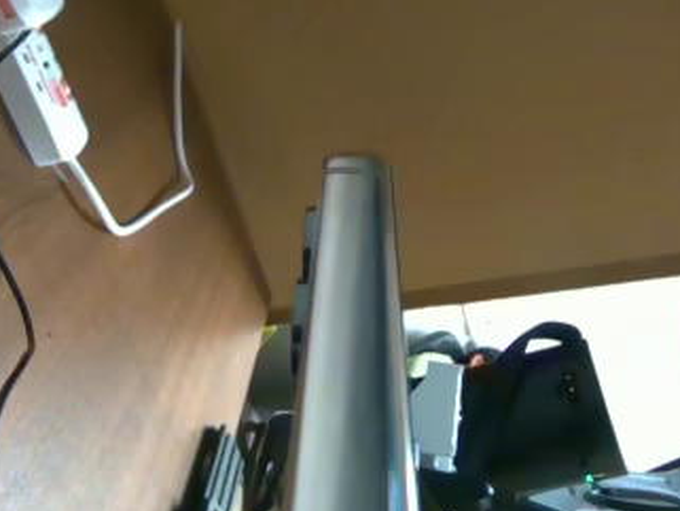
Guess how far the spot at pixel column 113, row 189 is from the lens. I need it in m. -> 0.647 meters.
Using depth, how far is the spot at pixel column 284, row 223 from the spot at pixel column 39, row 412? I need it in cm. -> 54.6 centimeters.
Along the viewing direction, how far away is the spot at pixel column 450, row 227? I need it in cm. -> 95.8 centimeters.
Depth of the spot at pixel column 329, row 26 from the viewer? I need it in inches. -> 33.1 inches.
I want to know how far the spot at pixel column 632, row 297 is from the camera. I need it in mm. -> 2951 millimeters.
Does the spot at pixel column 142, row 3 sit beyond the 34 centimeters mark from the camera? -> Yes.
